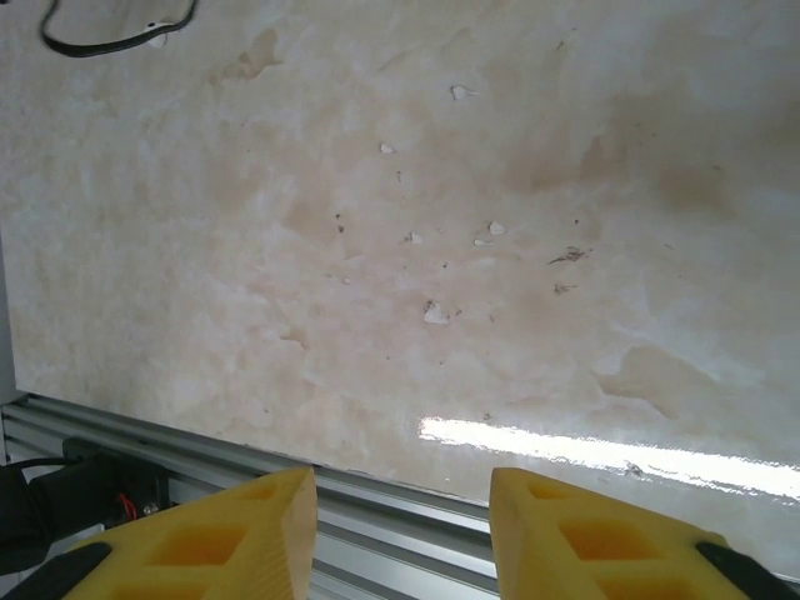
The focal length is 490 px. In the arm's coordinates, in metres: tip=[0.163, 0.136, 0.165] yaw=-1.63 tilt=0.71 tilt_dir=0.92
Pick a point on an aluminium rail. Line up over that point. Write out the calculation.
Aluminium rail: pixel (375, 525)
Where the gripper would land: (603, 359)
Gap right in the picture ≈ -0.131 m
Gap up in the picture ≈ -0.119 m
Picture right, in the arm's axes = (cos(yaw), sin(yaw)) = (cos(-1.63), sin(-1.63)) = (-0.059, -0.998)
Picture up, in the arm's axes = (-sin(yaw), cos(yaw)) = (0.998, -0.059)
Move = gap right · picture right + gap up · picture up = -0.131 · (-0.059, -0.998) + (-0.119) · (0.998, -0.059) = (-0.111, 0.138) m
Target = tip + move = (0.163, 0.136) + (-0.111, 0.138) = (0.052, 0.274) m
Length of the move = √((-0.111)² + 0.138²) = 0.177 m
Lined up to begin with (within 0.02 m)? 0.177 ≥ 0.02, so no
